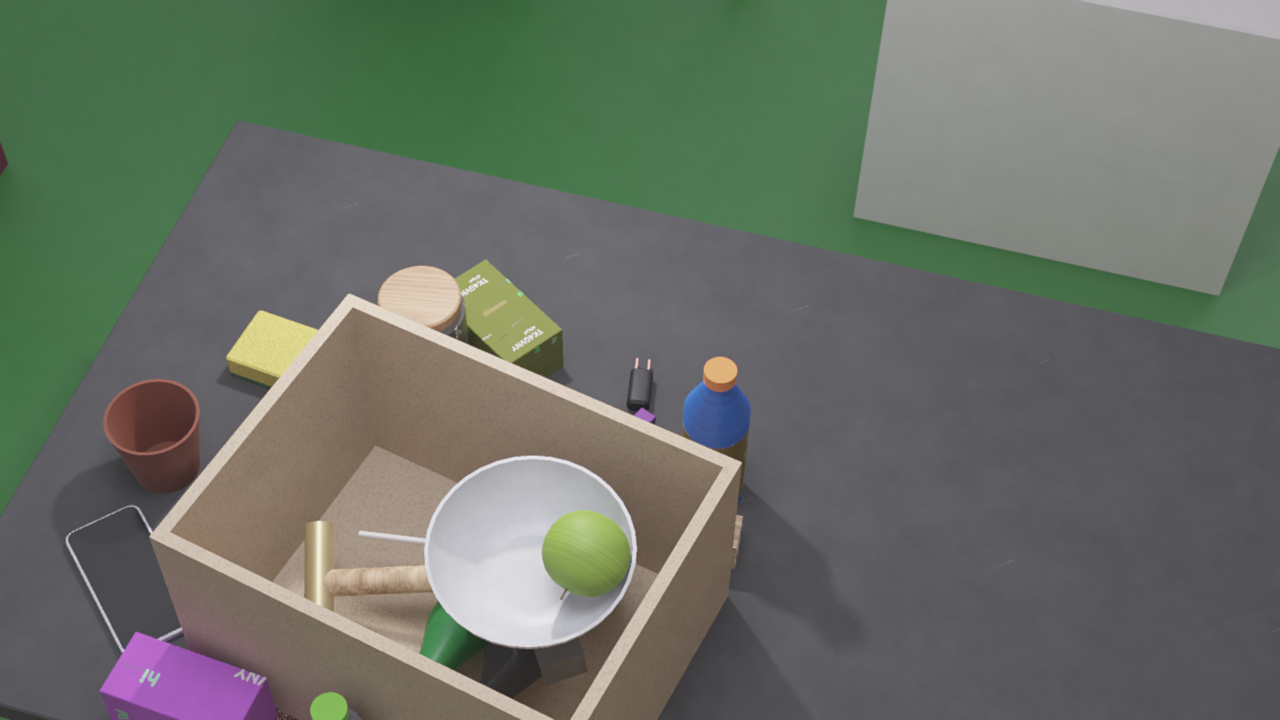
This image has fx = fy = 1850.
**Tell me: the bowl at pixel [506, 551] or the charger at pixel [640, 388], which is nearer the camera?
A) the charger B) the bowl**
B

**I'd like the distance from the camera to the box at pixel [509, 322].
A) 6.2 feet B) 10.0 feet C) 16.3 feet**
A

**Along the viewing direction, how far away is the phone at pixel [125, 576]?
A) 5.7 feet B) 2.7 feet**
A

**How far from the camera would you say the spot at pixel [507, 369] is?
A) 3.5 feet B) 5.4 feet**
B

